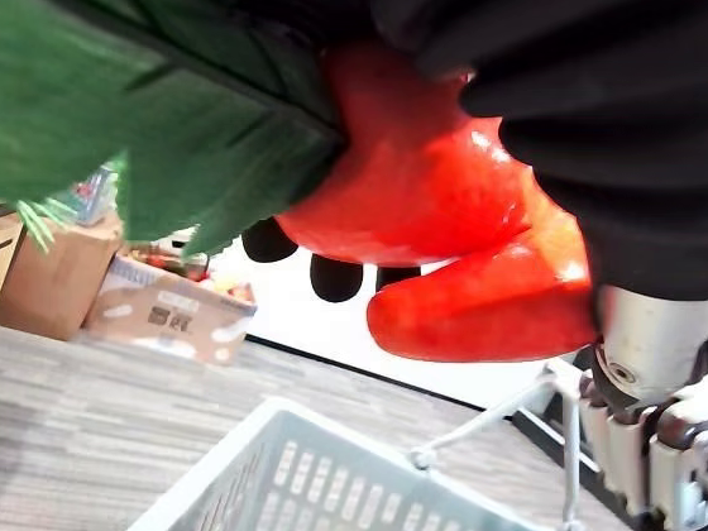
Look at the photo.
Order the spot at (584,143) and the spot at (189,186) by distance to the camera: which is closest? Answer: the spot at (584,143)
depth from camera for the spot at (310,124)
No need to be exact. Say it as you would aloud. Answer: eight centimetres
Find the depth of the spot at (427,32). No need to be exact. Say it as you would aloud. Answer: six centimetres
